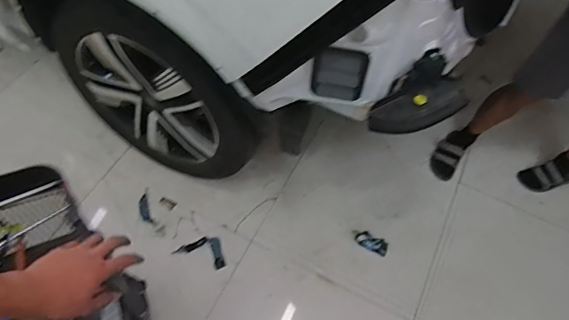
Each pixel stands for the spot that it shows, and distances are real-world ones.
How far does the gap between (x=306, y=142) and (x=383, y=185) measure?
13.12 inches

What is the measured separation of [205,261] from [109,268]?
91.5 centimetres

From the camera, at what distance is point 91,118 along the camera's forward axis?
69.79 inches

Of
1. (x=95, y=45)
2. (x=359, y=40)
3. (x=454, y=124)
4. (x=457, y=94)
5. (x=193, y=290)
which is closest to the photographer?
(x=359, y=40)

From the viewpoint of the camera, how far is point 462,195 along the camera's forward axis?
174.2cm

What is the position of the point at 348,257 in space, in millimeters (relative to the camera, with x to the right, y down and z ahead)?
(222, 336, 1527)

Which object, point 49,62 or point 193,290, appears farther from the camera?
point 49,62

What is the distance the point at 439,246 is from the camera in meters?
1.623

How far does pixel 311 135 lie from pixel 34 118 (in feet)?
3.658

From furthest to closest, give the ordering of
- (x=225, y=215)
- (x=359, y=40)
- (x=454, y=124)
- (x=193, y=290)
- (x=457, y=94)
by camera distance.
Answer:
(x=454, y=124) → (x=225, y=215) → (x=193, y=290) → (x=457, y=94) → (x=359, y=40)

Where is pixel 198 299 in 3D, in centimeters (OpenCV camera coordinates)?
(-27.9, 45.2, 144.4)

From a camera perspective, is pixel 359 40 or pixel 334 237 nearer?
pixel 359 40

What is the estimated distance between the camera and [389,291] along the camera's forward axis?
1.470 meters

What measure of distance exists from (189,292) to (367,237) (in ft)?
2.092

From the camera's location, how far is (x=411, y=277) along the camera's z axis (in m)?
1.523

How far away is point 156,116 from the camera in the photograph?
148.9 centimetres

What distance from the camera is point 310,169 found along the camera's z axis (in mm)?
1671

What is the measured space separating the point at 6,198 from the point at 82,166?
0.964 m

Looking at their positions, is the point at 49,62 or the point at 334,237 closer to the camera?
the point at 334,237

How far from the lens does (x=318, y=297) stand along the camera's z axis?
145.6cm

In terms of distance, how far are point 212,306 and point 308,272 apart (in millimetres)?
336

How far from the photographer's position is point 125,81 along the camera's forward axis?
4.693ft

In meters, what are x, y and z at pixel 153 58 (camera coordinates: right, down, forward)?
(-0.358, -0.279, 1.224)
